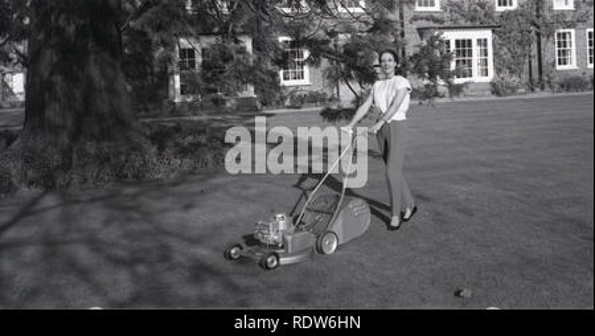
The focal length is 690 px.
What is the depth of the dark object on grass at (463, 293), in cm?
481.6
